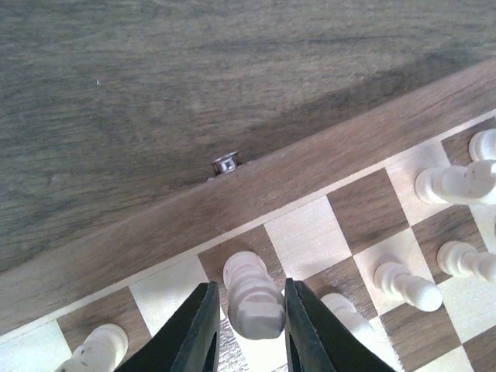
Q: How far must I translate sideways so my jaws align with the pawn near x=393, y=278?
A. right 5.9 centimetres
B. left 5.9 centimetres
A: A. right 5.9 centimetres
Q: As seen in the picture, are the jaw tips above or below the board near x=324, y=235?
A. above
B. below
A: B. below
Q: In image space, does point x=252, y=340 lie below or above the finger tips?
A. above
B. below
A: B. below
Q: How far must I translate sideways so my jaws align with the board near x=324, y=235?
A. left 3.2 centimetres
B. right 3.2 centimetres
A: B. right 3.2 centimetres
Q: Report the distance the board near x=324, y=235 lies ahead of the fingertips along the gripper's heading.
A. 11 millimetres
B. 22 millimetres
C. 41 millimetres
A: C. 41 millimetres
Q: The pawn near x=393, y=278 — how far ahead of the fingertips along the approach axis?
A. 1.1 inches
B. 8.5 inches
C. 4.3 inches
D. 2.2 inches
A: A. 1.1 inches
